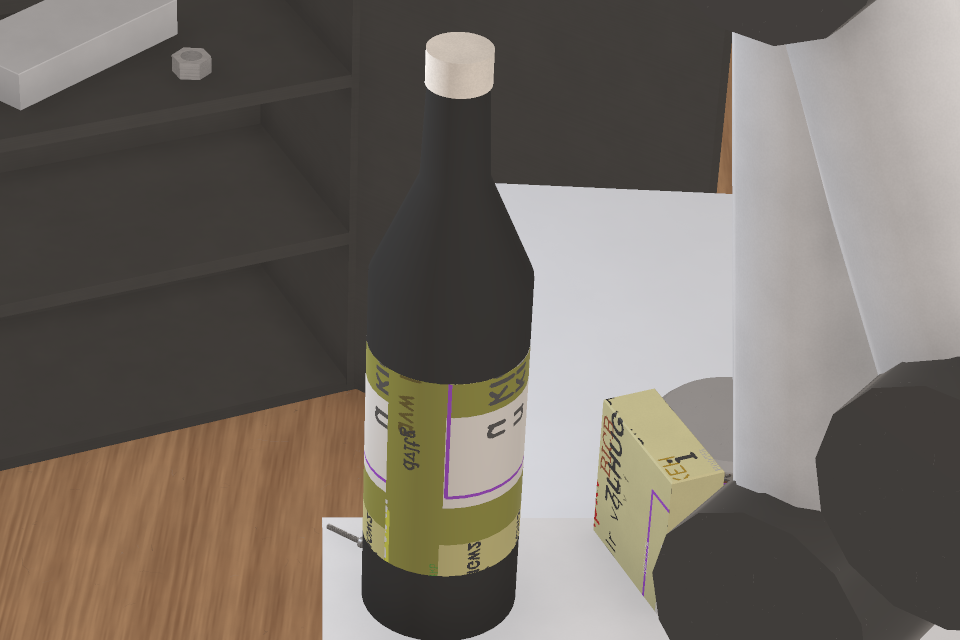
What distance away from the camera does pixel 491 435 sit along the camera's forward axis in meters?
1.265

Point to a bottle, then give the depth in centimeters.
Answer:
(447, 374), 123.8 centimeters

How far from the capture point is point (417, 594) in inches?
51.55

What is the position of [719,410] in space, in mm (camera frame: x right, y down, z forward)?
(125, 47, 1435)

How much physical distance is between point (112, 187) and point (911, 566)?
1839 mm

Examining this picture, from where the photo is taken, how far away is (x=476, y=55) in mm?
1185

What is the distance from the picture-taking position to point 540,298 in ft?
5.203

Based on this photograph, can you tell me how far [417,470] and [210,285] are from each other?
5.480 ft

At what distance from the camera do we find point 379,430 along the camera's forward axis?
1274 mm

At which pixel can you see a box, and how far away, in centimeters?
(647, 481), 132.6 centimeters

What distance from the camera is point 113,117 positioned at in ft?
8.208

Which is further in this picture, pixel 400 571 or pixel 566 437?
pixel 566 437

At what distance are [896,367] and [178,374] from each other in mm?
1856

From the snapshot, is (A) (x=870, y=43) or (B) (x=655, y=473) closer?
(A) (x=870, y=43)

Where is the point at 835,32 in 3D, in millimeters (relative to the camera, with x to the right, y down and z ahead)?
(123, -100, 952)

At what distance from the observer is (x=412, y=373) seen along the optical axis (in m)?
1.242

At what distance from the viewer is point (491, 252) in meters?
1.223

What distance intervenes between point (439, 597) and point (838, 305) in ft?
1.166

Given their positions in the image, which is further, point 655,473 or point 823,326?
point 655,473
